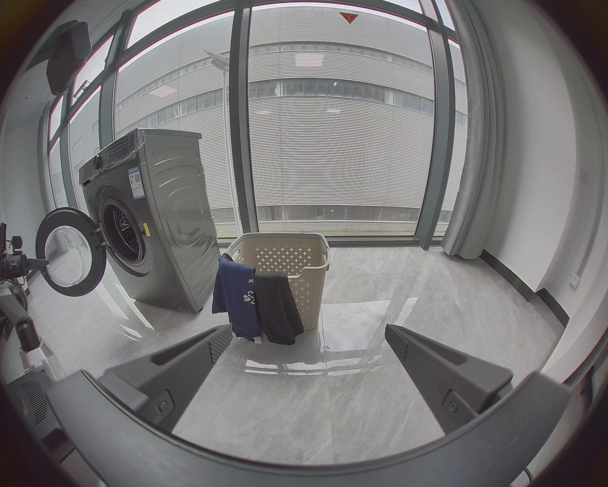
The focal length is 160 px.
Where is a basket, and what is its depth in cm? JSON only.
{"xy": [300, 256], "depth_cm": 75.8}
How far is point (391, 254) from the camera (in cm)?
121.8
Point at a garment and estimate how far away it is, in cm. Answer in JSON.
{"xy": [281, 325], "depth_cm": 53.4}
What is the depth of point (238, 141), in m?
0.885
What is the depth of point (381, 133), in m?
0.997
